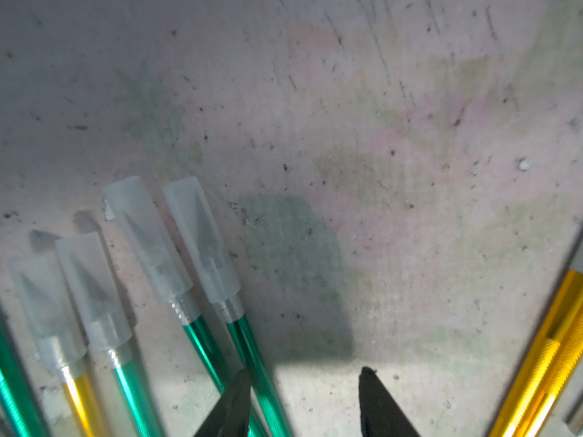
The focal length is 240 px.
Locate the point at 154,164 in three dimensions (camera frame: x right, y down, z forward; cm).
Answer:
(-4.6, -1.7, 8.6)

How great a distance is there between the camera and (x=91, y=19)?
79 millimetres

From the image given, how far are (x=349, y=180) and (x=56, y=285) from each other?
0.368 ft

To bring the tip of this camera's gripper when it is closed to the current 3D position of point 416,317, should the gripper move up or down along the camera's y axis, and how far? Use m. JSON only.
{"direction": "up", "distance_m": 0.018}

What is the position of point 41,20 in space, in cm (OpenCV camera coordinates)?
(-7.3, -5.5, 8.0)

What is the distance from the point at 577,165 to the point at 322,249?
0.304ft

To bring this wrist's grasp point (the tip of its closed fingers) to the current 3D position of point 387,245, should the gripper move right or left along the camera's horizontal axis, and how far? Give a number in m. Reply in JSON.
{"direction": "right", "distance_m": 0.030}

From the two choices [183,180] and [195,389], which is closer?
[183,180]

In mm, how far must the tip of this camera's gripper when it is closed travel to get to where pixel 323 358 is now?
9

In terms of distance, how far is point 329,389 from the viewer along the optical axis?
0.327 feet

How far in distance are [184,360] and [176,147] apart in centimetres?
7.7

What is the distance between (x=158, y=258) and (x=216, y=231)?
0.024 metres

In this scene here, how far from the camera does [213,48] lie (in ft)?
0.260

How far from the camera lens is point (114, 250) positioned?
0.092 meters

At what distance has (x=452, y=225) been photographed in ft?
0.282

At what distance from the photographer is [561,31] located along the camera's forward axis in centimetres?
7.4

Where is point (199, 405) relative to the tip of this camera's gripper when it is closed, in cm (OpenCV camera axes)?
(-4.5, 1.9, 1.1)

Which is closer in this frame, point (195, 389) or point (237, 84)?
point (237, 84)

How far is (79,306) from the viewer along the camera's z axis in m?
0.091

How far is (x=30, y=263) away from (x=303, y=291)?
0.099 meters

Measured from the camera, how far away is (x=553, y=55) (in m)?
0.075

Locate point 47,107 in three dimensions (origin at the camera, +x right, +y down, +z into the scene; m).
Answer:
(-0.077, -0.033, 0.084)

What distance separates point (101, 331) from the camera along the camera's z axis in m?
0.090

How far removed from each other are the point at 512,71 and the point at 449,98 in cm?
2.1
